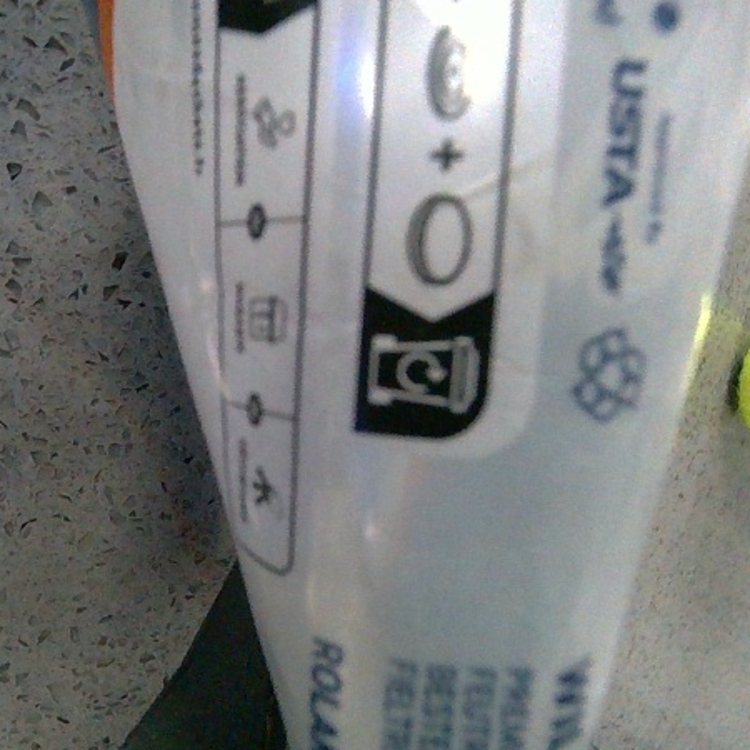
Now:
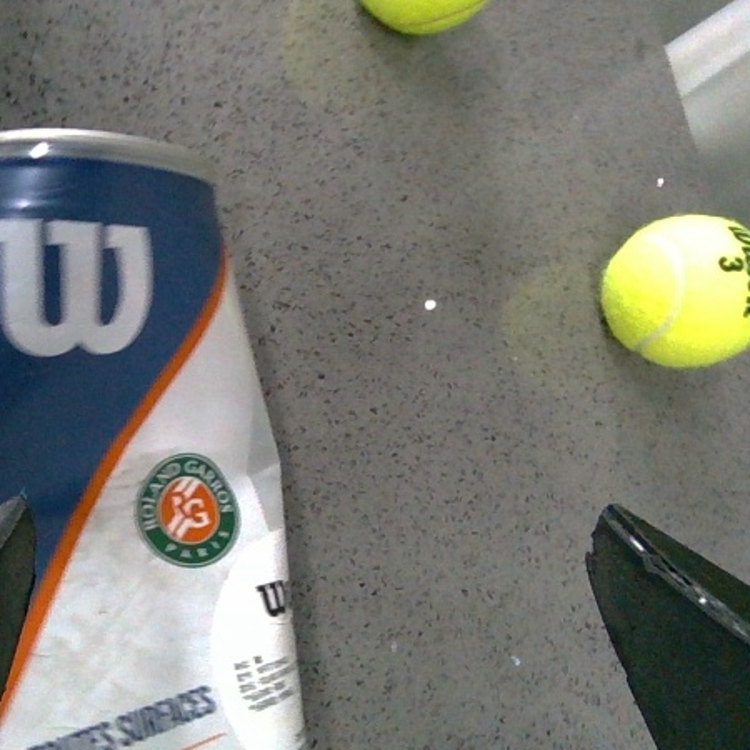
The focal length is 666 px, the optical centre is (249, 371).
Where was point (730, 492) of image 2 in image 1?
[744, 597]
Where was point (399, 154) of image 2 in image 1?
hidden
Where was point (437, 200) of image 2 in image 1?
hidden
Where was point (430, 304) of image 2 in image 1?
hidden
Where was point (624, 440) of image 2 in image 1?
[693, 514]
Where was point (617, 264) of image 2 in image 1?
out of view
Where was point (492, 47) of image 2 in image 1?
out of view
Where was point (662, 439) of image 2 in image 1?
[720, 523]
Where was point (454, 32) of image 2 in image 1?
out of view
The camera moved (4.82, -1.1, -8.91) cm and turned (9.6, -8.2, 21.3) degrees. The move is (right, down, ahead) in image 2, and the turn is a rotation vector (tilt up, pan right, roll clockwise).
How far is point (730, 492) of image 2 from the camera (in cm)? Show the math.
Same point in image 1: (744, 597)
Lens distortion: small
With the camera's turn undone = (744, 597) rotated by (-9.6, 8.2, -21.3) degrees = (1028, 508)
Disparity in x = 1028 - 730 = 298 px
Pixels from centre = 1028 - 249 = 779 px
Depth = (focal length × move right - pixels from centre × move ahead) / disparity = (666 × 4.82 - 779 × (-8.91)) / 298 = (3210.12 - (-6940.89)) / 298 = 10151.01 / 298 = 34.1 cm
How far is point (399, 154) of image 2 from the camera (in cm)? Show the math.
Same point in image 1: hidden, so can't triangulate
Depth ≈ 29.2 cm
